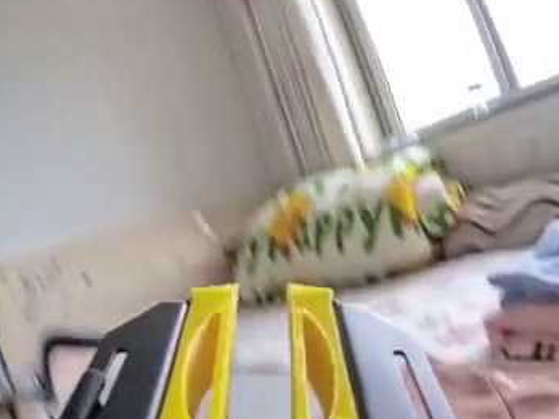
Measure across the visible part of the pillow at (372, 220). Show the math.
True span: about 125.0 cm
Edge pixels: (236, 259), (462, 195)
Span in pixels = sqrt((462 - 236)^2 + (259 - 195)^2) = 235 px
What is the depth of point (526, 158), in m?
1.964
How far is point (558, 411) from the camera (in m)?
0.503
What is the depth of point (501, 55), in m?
2.076
